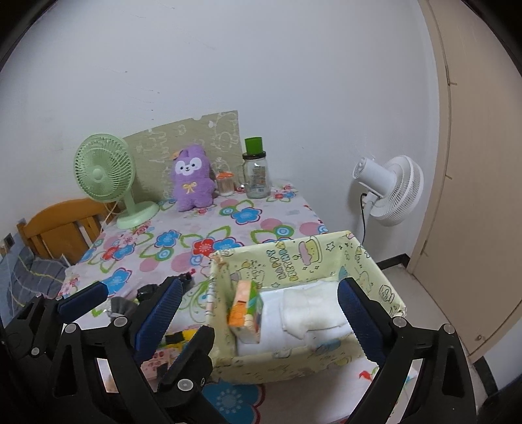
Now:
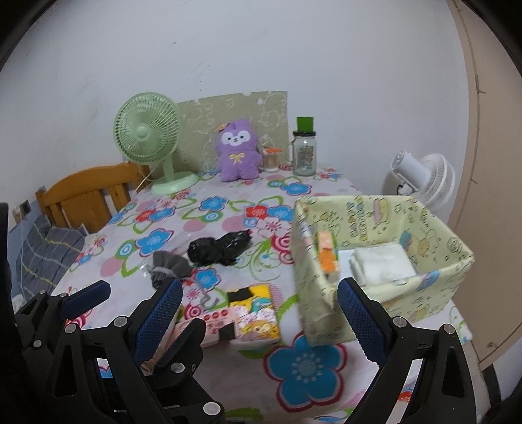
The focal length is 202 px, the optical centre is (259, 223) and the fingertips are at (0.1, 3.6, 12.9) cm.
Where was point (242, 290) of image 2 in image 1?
[177, 333]
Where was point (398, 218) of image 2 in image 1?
[333, 255]
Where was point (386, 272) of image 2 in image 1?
[308, 319]
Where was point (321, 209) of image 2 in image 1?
[240, 259]
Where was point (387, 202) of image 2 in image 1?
[316, 242]
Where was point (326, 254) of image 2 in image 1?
[239, 308]
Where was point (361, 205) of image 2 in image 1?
[284, 251]
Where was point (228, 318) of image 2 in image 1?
[164, 358]
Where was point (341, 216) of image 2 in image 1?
[262, 263]
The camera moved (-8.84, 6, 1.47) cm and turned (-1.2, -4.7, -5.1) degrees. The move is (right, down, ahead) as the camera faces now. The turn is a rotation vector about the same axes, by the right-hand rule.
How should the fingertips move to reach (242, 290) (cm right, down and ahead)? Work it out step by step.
Match in image 1: (177, 333)
Lens distortion: too large to triangulate
Estimated depth ≈ 23.1 cm
Right of the camera ≈ -2.1 cm
Down from the camera ≈ 8.0 cm
From the fingertips = (right, down, depth) − fingertips = (-2.1, 8.0, 23.1) − (0.1, 3.6, 12.9) = (-2.2, 4.4, 10.2) cm
Would closing now pinch that exact spot? no
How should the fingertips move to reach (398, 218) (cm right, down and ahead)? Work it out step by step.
Match in image 1: (333, 255)
Lens distortion: too large to triangulate
Estimated depth ≈ 25.6 cm
Right of the camera ≈ 21.5 cm
Down from the camera ≈ -0.8 cm
From the fingertips = (right, down, depth) − fingertips = (21.5, -0.8, 25.6) − (0.1, 3.6, 12.9) = (21.4, -4.4, 12.7) cm
Would closing now pinch that exact spot? no
